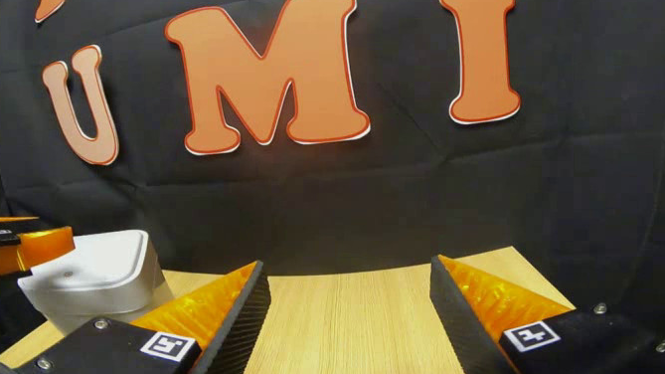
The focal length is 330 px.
> What's the 3D distance the surface at <233, 110> to the bin at pixel <95, 280>? No need to be exact. Use a full sentence.
The distance separating the surface at <233, 110> and the bin at pixel <95, 280> is roughly 41 centimeters.
> What's the 3D distance the surface at <97, 111> to the surface at <595, 245>? No need to be exact. Use a full sentence.
The distance separating the surface at <97, 111> and the surface at <595, 245> is roughly 131 centimeters.
> What's the 3D distance the surface at <121, 75> to the surface at <532, 189>? No need to be exact. Use a full sentence.
The distance separating the surface at <121, 75> and the surface at <532, 189> is roughly 93 centimeters.
